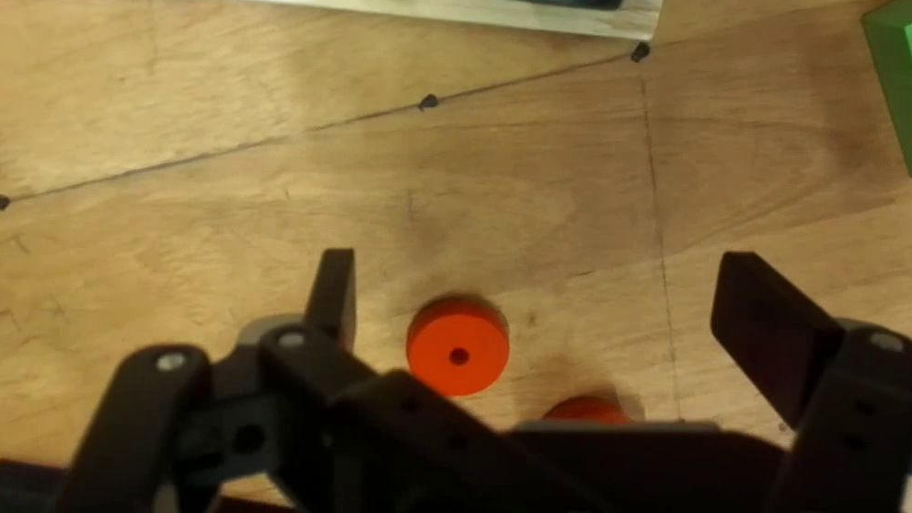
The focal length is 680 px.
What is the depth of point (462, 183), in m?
0.224
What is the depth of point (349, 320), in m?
0.136
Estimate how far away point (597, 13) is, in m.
0.191
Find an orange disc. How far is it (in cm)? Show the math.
Pixel: (459, 343)
Opposite edges: (407, 347), (508, 347)
Apparent size = 508 - 407 = 101 px
Real size ~ 3.6 cm
Depth = focal length * real size / apparent size = 680 * 3.6 / 101 = 24.2 cm
